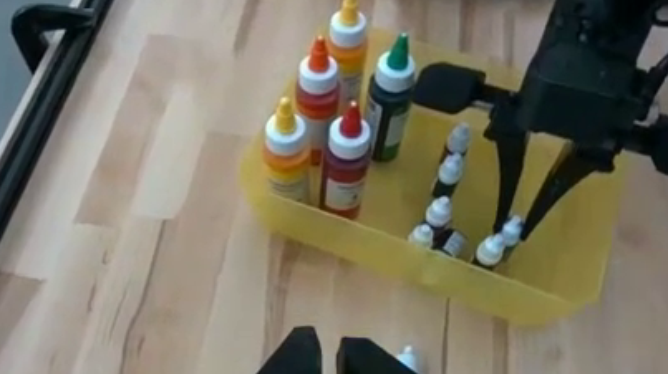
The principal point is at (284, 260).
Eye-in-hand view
xyz of the small bottle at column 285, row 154 relative to the camera, in centimetres, axes x right, y down, z forward.
0.1, -7.1, 36.4
